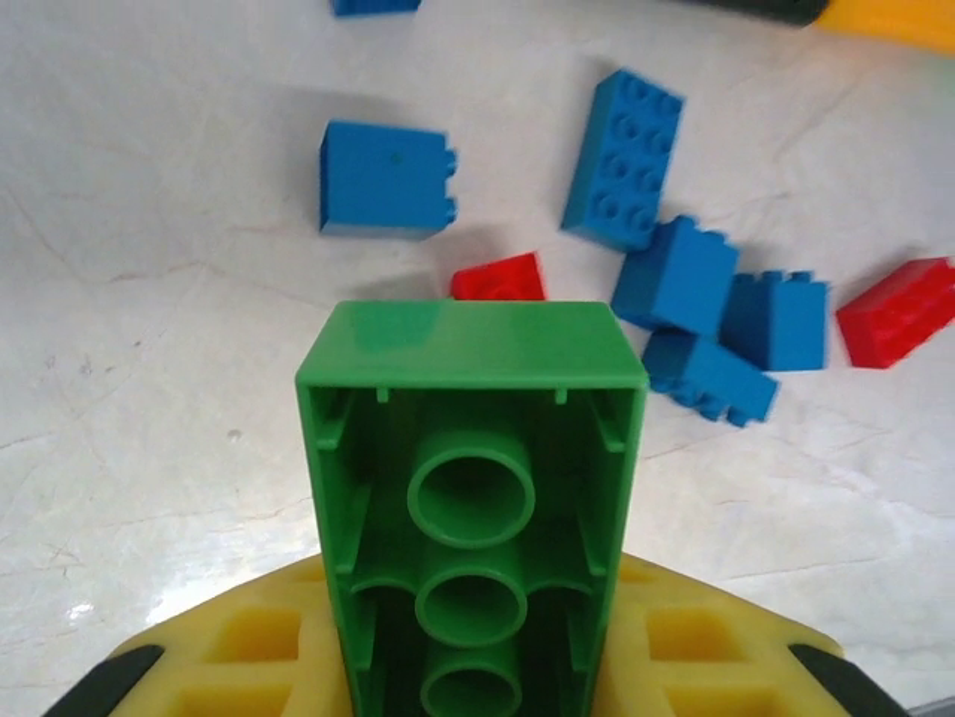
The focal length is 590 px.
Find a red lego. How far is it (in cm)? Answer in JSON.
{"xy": [887, 321], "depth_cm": 28.2}
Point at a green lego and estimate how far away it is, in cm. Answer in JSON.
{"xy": [472, 426], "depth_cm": 6.1}
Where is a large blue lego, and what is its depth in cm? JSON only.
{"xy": [634, 115], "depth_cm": 22.8}
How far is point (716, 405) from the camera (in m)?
0.24
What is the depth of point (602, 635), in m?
0.07
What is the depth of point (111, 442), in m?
0.19
